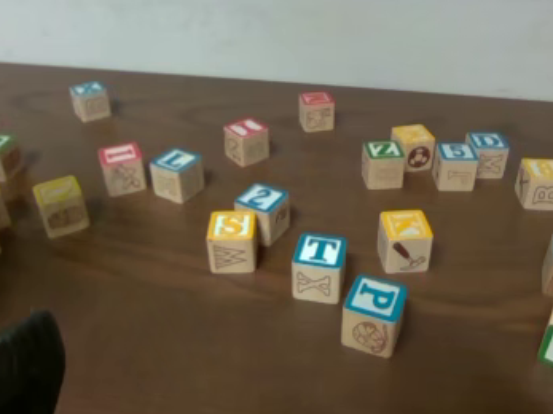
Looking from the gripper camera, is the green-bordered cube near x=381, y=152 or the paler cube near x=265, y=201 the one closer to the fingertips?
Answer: The paler cube
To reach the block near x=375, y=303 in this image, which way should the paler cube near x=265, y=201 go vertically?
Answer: Down
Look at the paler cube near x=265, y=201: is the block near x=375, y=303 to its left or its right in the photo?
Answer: Right
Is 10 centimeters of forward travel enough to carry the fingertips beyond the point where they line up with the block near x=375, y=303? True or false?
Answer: False
